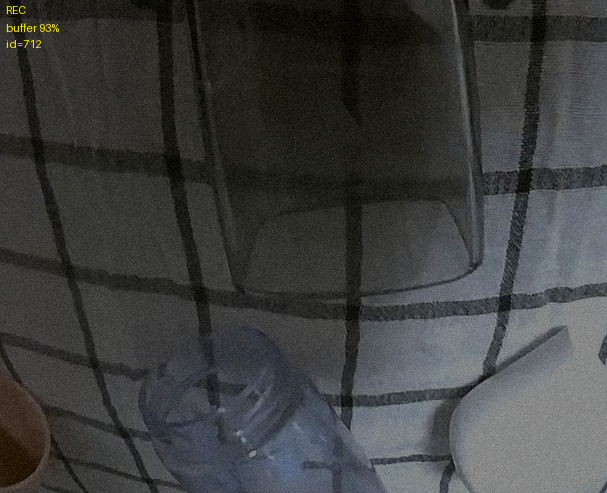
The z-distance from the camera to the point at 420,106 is 14.6 centimetres.
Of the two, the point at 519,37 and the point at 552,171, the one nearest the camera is the point at 519,37.
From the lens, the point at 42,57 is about 14.4 centimetres away.
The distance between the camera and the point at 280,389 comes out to 16.0 centimetres.
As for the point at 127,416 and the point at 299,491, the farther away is the point at 127,416.
